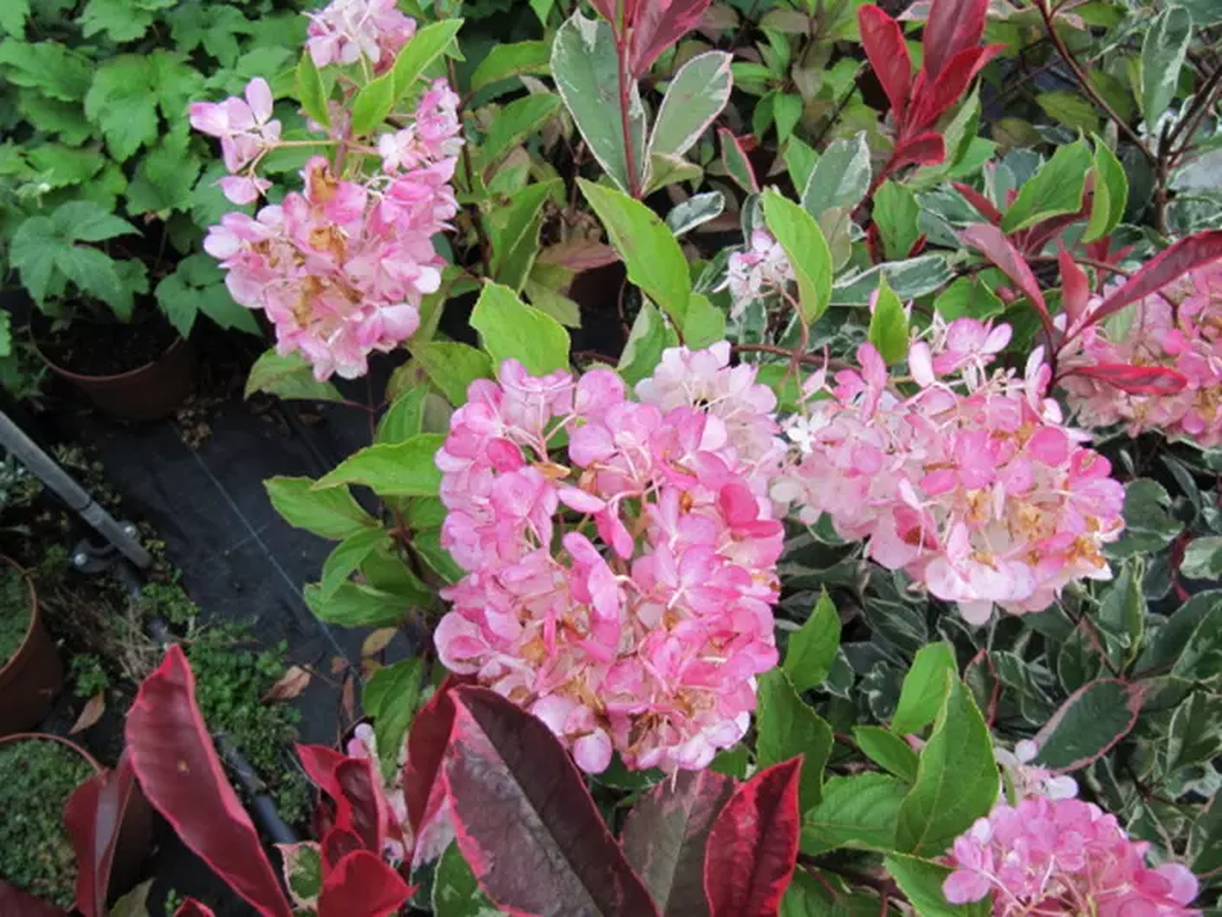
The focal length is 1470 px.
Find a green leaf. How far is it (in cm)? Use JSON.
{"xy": [599, 98], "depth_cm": 78.7}
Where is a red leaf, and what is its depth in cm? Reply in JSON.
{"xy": [428, 754], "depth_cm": 58.8}
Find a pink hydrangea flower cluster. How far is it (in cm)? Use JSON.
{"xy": [616, 552], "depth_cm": 59.6}
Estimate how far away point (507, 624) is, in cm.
59.3
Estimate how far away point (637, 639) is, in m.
0.60
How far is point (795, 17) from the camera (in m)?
1.16
